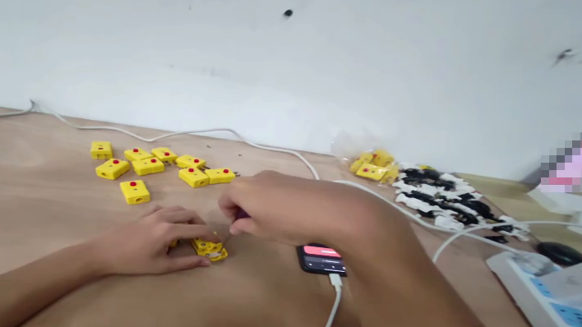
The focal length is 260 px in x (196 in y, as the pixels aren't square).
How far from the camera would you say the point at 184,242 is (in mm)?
300

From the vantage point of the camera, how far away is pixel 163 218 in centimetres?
25.5

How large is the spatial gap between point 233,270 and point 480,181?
2.365 ft

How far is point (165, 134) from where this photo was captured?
0.575 metres

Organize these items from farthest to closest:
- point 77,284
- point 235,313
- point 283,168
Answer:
point 283,168 > point 235,313 > point 77,284

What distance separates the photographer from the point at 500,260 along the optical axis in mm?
433

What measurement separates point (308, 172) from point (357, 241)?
0.434 m

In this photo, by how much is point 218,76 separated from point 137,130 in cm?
23.1

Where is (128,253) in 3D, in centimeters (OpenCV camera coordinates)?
(-15.7, 11.6, 21.2)

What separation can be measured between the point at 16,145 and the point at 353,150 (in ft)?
2.315

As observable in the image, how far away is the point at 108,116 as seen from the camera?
1.855ft

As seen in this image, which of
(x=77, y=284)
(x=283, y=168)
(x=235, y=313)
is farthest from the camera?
(x=283, y=168)

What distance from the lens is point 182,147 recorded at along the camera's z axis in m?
0.542

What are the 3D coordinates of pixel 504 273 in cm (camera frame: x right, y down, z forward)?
(28.1, 20.2, 41.3)

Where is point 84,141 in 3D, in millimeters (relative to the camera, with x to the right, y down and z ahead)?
(-408, -69, 461)

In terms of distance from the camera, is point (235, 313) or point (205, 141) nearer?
point (235, 313)

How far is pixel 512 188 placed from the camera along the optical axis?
81.5 cm

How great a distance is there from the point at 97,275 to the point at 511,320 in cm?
48.7

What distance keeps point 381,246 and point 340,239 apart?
0.065 ft

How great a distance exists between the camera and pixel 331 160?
0.657m

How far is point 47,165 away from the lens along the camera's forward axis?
1.190 ft
